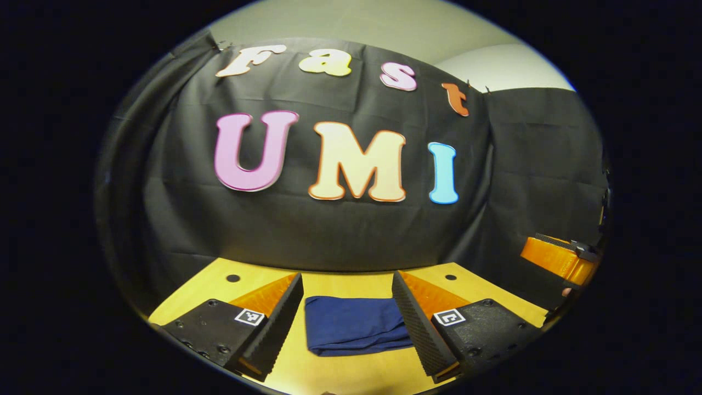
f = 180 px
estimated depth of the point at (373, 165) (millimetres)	596
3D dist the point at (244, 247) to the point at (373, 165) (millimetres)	589
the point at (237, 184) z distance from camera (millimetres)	496
